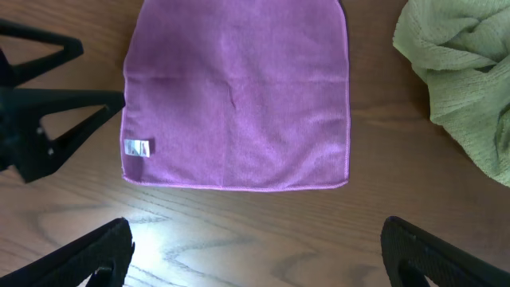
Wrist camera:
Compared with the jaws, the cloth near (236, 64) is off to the left.
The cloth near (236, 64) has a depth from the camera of 344 millimeters.
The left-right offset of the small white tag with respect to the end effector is 156 millimeters left.
